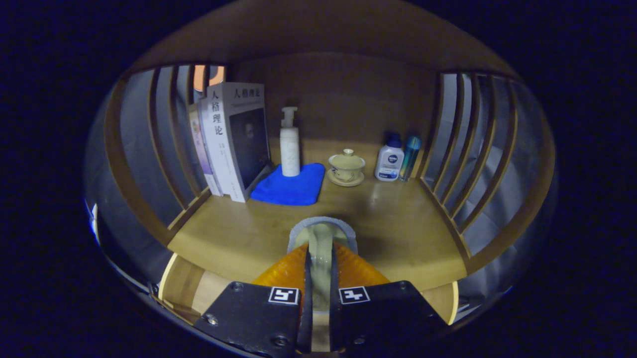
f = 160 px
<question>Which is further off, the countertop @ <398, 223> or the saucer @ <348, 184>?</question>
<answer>It's the saucer.</answer>
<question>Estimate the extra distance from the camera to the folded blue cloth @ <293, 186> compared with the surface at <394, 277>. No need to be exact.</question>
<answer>It's 16 centimeters deeper.</answer>
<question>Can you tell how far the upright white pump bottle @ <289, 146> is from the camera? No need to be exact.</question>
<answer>Roughly 35 centimeters from the viewpoint.</answer>
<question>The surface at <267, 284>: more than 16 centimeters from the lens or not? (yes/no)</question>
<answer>No</answer>
